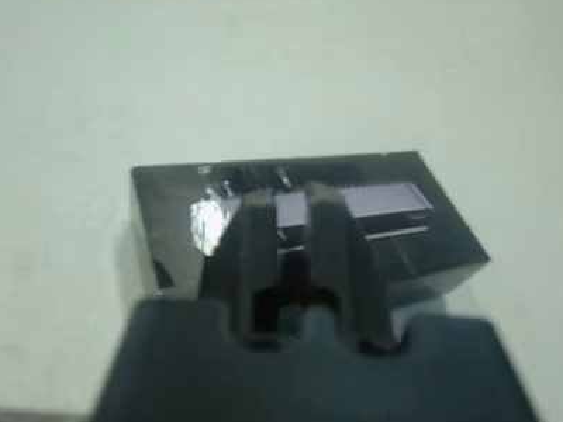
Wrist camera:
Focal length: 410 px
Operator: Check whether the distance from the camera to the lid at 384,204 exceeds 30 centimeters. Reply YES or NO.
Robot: NO
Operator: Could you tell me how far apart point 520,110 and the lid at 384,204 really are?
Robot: 22.7 centimeters
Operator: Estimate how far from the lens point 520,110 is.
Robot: 30.9 centimeters
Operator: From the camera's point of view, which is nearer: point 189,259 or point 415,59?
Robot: point 189,259
